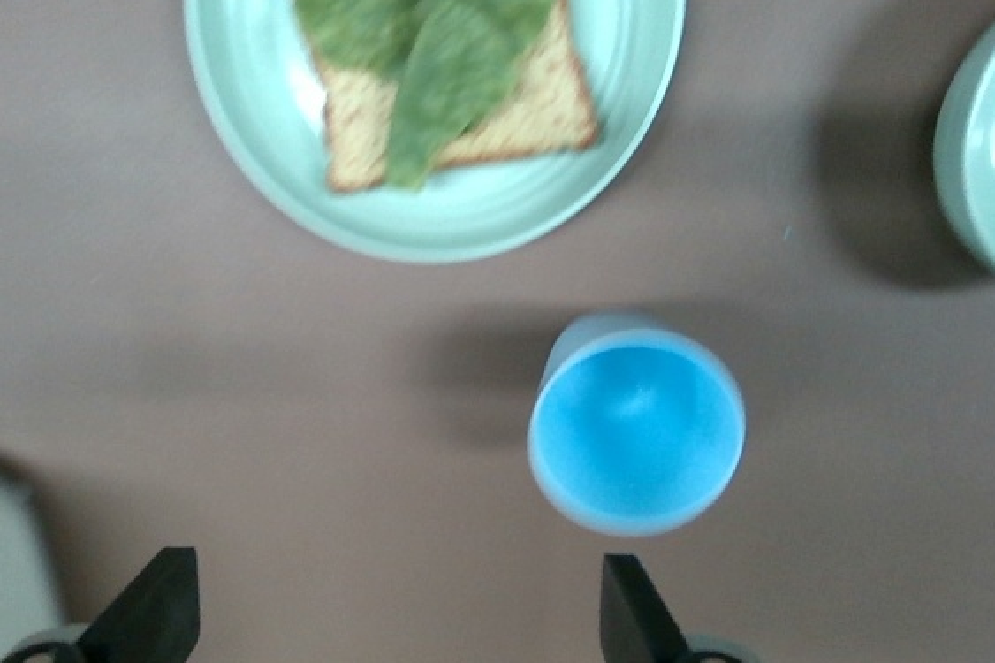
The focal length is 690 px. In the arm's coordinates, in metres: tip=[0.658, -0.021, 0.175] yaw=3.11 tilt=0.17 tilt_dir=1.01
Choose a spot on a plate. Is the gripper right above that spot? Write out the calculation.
Plate: pixel (255, 75)
Where the gripper would land: (453, 374)
Error right in the image ≈ -0.081 m
Error up in the image ≈ 0.139 m
Image right, in the arm's axes = (cos(yaw), sin(yaw)) = (cos(3.11), sin(3.11)) = (-1.000, 0.032)
Image up, in the arm's axes = (-sin(yaw), cos(yaw)) = (-0.032, -1.000)
Move = error right × image right + error up × image up = -0.081 × (-1.000, 0.032) + 0.139 × (-0.032, -1.000) = (0.077, -0.142) m
New position = tip + move = (0.658, -0.021) + (0.077, -0.142) = (0.735, -0.163) m
Distance to move = √(0.077² + (-0.142)²) = 0.162 m
Lined up (within 0.02 m)? 0.162 ≥ 0.02, so no
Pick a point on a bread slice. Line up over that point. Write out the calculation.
Bread slice: pixel (546, 115)
Where the gripper would land: (453, 374)
Error right in the image ≈ 0.042 m
Error up in the image ≈ 0.119 m
Image right, in the arm's axes = (cos(yaw), sin(yaw)) = (cos(3.11), sin(3.11)) = (-1.000, 0.032)
Image up, in the arm's axes = (-sin(yaw), cos(yaw)) = (-0.032, -1.000)
Move = error right × image right + error up × image up = 0.042 × (-1.000, 0.032) + 0.119 × (-0.032, -1.000) = (-0.046, -0.118) m
New position = tip + move = (0.658, -0.021) + (-0.046, -0.118) = (0.612, -0.139) m
Distance to move = √((-0.046)² + (-0.118)²) = 0.127 m
Lined up before the move (within 0.02 m)? 0.127 ≥ 0.02, so no
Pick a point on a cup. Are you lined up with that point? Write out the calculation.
Cup: pixel (637, 428)
Where the gripper would land: (453, 374)
Error right in the image ≈ 0.088 m
Error up in the image ≈ -0.022 m
Image right, in the arm's axes = (cos(yaw), sin(yaw)) = (cos(3.11), sin(3.11)) = (-1.000, 0.032)
Image up, in the arm's axes = (-sin(yaw), cos(yaw)) = (-0.032, -1.000)
Move = error right × image right + error up × image up = 0.088 × (-1.000, 0.032) + (-0.022) × (-0.032, -1.000) = (-0.087, 0.025) m
New position = tip + move = (0.658, -0.021) + (-0.087, 0.025) = (0.571, 0.004) m
Distance to move = √((-0.087)² + 0.025²) = 0.091 m
Lined up (within 0.02 m)? 0.091 ≥ 0.02, so no
